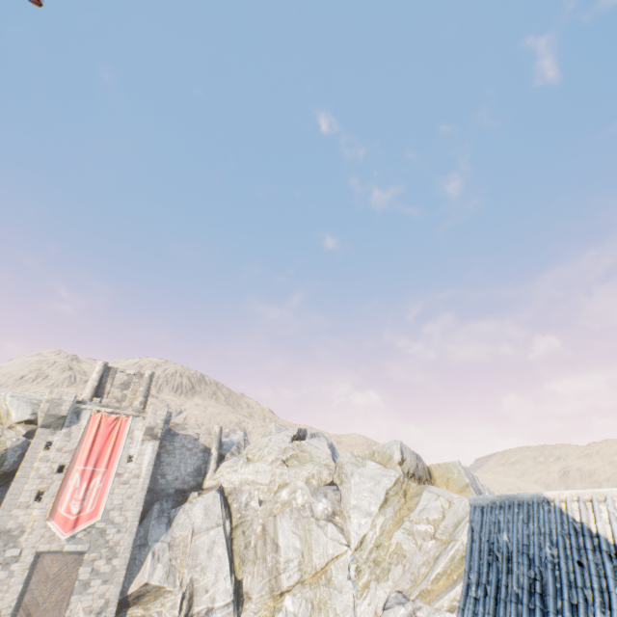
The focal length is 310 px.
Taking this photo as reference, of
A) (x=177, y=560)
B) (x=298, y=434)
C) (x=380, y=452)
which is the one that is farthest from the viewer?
(x=298, y=434)

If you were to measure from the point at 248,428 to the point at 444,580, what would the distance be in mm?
59270

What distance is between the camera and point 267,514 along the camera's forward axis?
2812 centimetres

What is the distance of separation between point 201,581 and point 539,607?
28340 mm

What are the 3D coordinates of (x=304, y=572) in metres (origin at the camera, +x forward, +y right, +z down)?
(22.75, -0.32, 19.44)

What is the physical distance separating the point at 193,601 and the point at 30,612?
33.4 ft

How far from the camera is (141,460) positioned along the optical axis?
88.5ft

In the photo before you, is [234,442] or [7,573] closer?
[7,573]

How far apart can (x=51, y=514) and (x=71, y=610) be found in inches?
249

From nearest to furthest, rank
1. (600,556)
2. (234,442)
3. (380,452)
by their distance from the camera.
(600,556)
(380,452)
(234,442)

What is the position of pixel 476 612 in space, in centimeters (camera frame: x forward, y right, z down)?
(509, 277, 501)

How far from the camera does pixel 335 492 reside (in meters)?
27.9

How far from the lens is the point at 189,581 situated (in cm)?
2402

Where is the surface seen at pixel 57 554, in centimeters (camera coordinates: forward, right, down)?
(2189, -1782, 1748)

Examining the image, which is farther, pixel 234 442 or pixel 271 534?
pixel 234 442

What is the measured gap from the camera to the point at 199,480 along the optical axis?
103ft

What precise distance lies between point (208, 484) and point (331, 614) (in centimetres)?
1595

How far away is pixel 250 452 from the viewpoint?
111ft

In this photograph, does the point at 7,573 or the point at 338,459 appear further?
the point at 338,459

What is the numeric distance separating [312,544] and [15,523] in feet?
69.0

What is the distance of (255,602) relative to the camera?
2292cm

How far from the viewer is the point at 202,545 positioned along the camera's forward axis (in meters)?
26.0

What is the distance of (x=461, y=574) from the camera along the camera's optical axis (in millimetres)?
17203
